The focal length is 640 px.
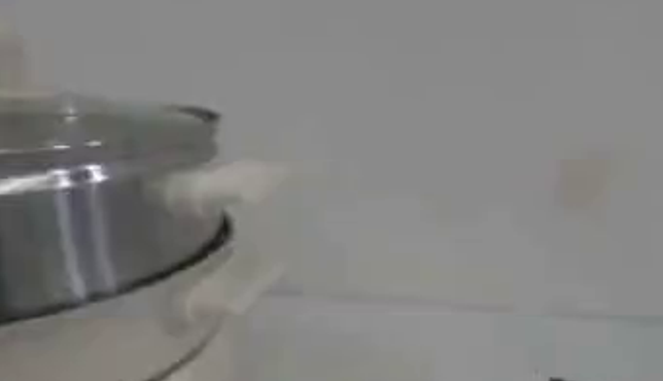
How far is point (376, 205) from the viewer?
64.8cm

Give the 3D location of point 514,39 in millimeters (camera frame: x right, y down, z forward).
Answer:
(167, -136, 576)

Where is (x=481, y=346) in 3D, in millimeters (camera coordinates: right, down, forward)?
(137, 142, 558)

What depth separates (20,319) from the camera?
0.943 ft

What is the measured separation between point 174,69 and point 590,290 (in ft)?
1.565

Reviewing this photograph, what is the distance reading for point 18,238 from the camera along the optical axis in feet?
0.931

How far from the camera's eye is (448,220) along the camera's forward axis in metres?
0.630

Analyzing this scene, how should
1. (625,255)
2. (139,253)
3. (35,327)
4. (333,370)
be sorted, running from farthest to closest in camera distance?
(625,255) > (333,370) > (139,253) > (35,327)

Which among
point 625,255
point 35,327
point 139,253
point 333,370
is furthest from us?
point 625,255

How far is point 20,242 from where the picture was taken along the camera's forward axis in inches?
11.20

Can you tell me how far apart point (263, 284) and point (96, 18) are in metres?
0.440

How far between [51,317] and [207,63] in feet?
1.363

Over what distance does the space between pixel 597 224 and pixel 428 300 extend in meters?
0.187

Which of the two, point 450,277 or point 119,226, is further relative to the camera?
point 450,277

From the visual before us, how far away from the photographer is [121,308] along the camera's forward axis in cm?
31.4

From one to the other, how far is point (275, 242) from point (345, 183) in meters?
0.104

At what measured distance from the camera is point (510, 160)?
601 mm

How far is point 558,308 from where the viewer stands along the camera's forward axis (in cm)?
61.8

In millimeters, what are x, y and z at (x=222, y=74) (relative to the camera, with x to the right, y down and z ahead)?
(-107, -115, 664)

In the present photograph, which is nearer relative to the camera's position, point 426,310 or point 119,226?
point 119,226

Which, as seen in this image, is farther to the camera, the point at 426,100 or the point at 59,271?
the point at 426,100

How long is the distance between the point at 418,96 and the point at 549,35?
13.0 cm

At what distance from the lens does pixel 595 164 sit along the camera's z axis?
0.579 m
